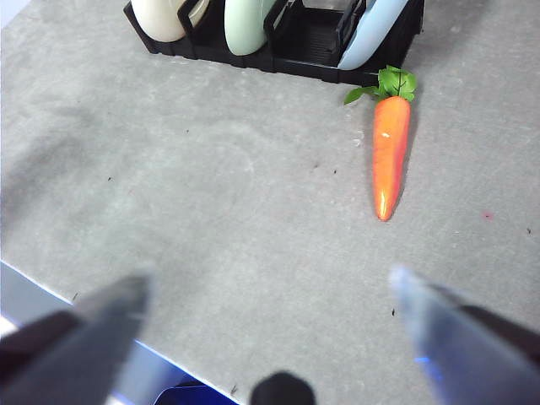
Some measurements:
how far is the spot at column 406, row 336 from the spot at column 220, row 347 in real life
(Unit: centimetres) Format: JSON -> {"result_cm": 17.4}
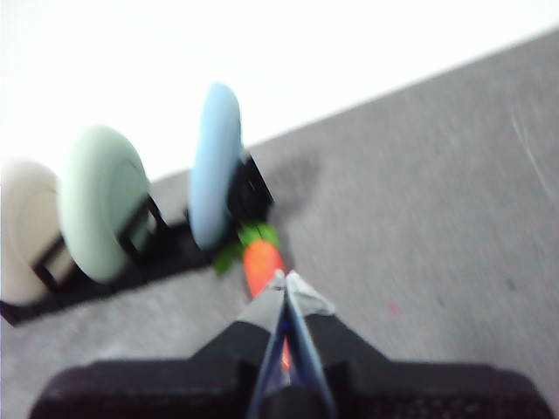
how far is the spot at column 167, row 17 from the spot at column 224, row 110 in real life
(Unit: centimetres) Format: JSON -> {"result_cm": 40.4}
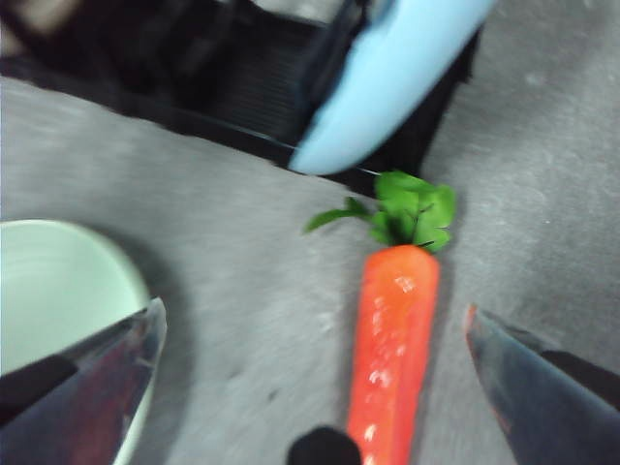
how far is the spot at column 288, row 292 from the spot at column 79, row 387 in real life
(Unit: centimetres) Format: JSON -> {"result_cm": 16.5}
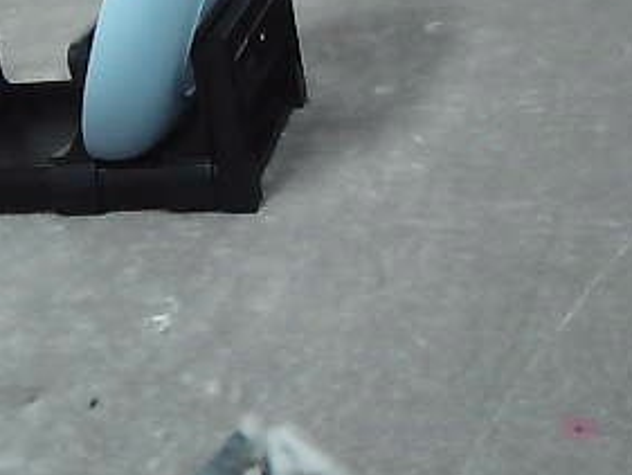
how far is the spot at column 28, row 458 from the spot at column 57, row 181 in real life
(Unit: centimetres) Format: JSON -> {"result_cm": 16.3}
